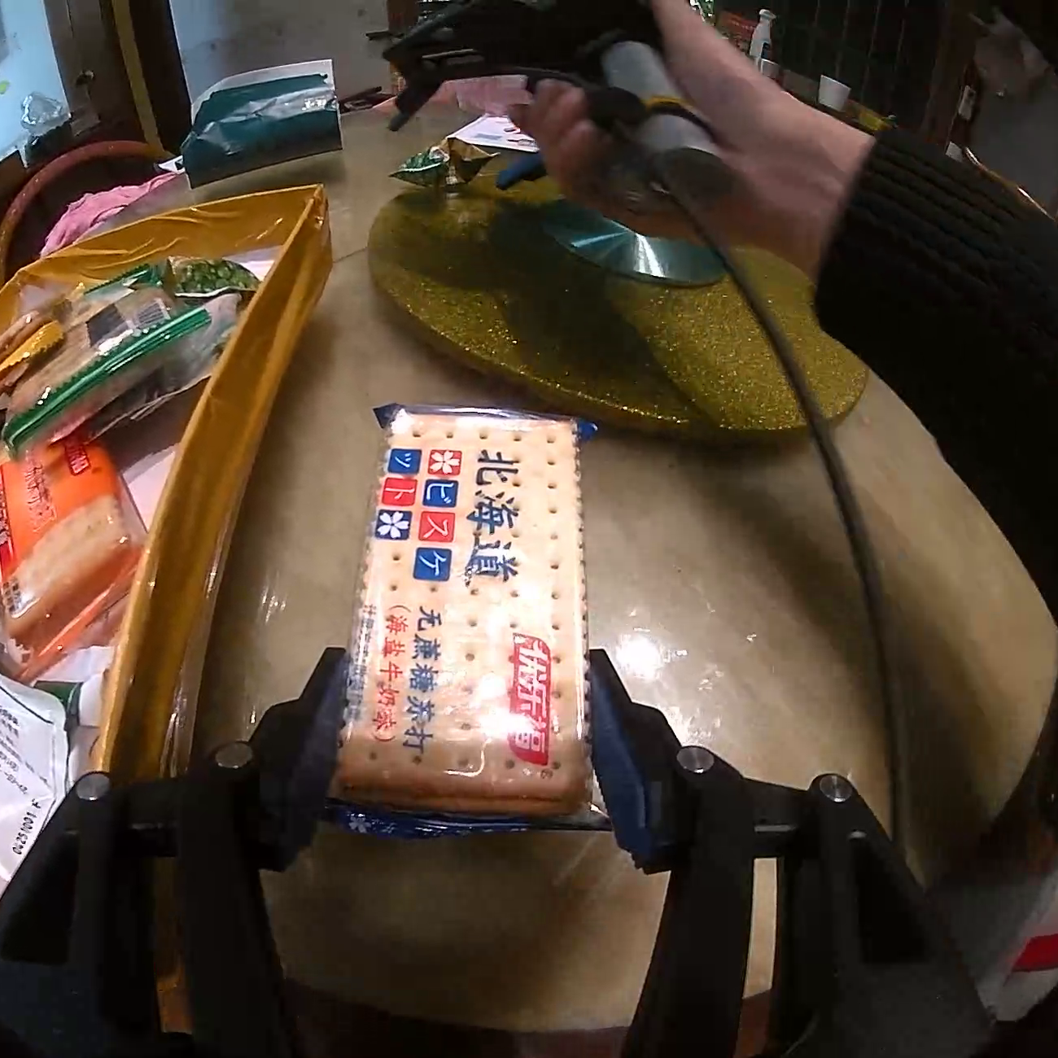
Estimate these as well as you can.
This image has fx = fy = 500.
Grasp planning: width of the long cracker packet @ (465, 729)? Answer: 5.1 cm
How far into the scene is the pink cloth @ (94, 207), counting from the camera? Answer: 35.4 cm
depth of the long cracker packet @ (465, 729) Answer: 9.8 cm
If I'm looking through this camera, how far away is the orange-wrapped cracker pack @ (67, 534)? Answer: 11.7 cm
